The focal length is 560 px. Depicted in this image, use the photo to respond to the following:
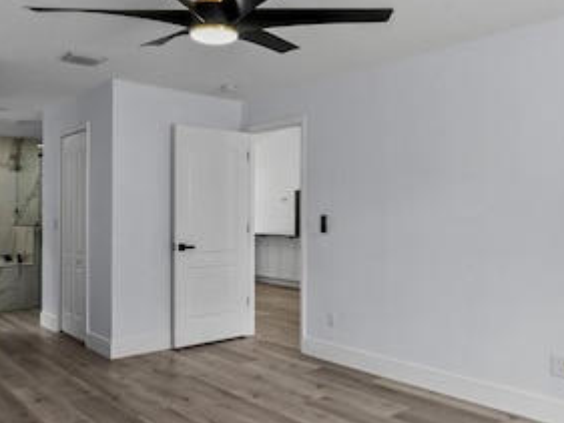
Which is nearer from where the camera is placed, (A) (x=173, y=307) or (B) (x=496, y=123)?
(B) (x=496, y=123)

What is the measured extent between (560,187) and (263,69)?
7.99 feet

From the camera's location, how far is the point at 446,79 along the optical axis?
408 cm

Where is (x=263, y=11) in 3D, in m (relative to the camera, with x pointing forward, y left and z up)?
(2.41, 0.08, 0.86)

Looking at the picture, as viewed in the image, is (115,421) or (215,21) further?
(115,421)

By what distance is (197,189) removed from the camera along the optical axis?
550cm

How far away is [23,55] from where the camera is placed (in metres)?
4.26

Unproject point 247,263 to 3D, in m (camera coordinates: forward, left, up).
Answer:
(5.91, 0.36, -0.55)

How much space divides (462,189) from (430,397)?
4.91 ft

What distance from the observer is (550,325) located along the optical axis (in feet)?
11.4

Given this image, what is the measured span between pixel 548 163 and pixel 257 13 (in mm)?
2155

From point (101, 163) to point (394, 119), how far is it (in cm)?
271

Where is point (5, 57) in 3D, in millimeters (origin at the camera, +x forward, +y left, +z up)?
(4315, 2118, 1183)

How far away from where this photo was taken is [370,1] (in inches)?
125

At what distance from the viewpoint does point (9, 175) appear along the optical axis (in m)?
8.32

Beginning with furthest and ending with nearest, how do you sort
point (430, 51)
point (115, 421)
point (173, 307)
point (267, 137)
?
point (267, 137) → point (173, 307) → point (430, 51) → point (115, 421)

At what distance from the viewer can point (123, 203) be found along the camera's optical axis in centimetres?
510

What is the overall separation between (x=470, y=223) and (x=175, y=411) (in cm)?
237

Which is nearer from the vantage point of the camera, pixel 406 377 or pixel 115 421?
pixel 115 421

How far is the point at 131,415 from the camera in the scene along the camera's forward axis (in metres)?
3.61

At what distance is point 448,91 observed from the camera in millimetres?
4070

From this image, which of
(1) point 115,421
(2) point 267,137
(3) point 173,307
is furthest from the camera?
(2) point 267,137

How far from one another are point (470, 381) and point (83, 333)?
144 inches
